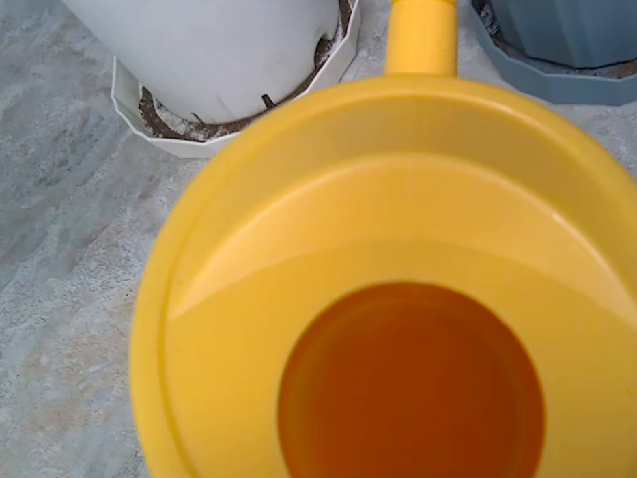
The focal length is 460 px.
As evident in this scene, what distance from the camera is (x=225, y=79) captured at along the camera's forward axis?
0.25 meters

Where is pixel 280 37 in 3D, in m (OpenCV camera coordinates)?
(-0.016, -0.090, 0.242)

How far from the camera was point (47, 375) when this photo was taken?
0.25 m

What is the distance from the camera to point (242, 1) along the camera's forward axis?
22.6 cm

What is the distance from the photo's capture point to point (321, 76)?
0.25 meters

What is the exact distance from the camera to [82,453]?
8.99 inches

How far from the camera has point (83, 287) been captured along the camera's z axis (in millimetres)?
262

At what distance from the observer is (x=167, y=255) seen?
0.07m

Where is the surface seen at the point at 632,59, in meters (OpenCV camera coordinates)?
(0.144, -0.076, 0.203)

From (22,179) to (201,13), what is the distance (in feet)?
0.52

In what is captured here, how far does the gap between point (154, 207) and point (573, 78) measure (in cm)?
21.5

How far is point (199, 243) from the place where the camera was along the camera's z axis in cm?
7.3

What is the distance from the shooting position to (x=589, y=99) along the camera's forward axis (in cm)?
19.9

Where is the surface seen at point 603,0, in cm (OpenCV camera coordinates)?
(11.4, -8.8, 18.2)

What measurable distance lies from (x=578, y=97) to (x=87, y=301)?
0.851 feet
